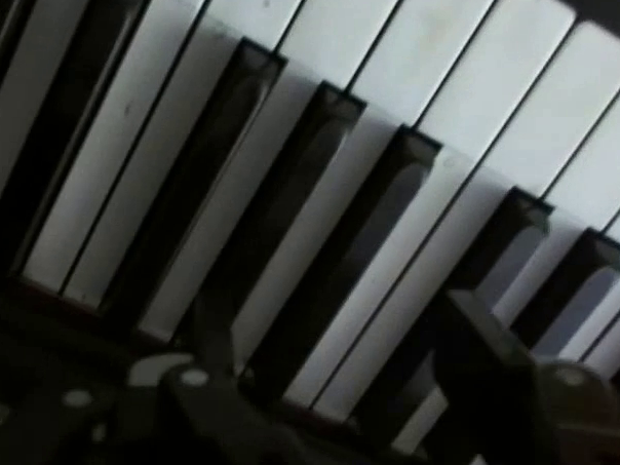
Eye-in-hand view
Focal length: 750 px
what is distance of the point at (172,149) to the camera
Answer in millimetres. Estimated at 224 millimetres.
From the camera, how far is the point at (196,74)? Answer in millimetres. The depth is 218 millimetres.
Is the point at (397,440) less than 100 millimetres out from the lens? No
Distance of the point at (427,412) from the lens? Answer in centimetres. 26.2 centimetres.
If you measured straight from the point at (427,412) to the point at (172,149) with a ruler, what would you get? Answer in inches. Around 4.9 inches, point to point.
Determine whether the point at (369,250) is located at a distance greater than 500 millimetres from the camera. No
